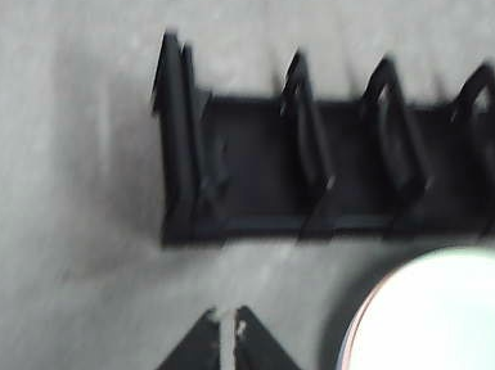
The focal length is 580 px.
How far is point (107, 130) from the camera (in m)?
0.413
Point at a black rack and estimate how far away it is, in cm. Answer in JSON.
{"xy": [291, 163], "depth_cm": 42.5}
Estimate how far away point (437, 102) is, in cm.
49.2
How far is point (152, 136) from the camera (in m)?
0.419
